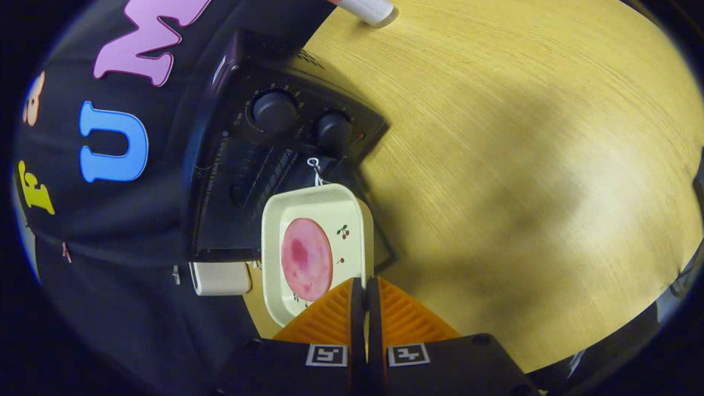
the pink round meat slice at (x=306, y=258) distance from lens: 19.5 centimetres.
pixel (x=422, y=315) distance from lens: 9.8 centimetres.
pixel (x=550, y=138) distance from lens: 14.6 centimetres.
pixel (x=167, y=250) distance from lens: 70.0 centimetres.
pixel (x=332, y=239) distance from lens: 18.0 centimetres.
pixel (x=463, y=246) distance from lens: 20.6 centimetres.
